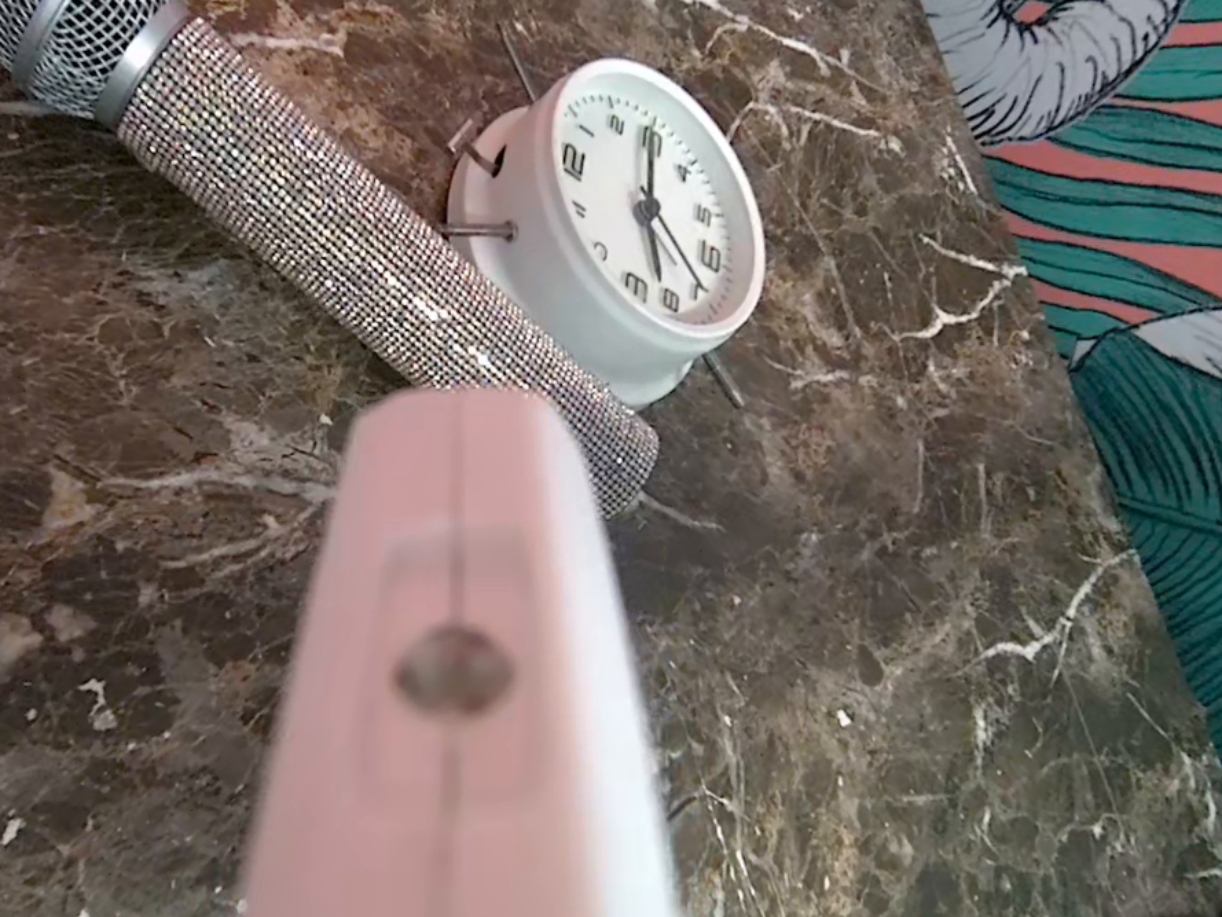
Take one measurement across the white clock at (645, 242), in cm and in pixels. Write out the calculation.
Actual span: about 10.5 cm
Endpoints: (513, 110), (733, 331)
Span in the image = sqrt((733 - 513)^2 + (331 - 110)^2) = 312 px
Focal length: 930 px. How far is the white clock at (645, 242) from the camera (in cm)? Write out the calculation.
Distance = focal length * actual span / span in the image = 930 * 10.5 / 312 = 31.3 cm
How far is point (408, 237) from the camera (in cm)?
27.3
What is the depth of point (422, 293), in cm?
27.6
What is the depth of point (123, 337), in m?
0.259
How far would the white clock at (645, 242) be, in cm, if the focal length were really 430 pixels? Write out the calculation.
Distance = focal length * actual span / span in the image = 430 * 10.5 / 312 = 14.5 cm
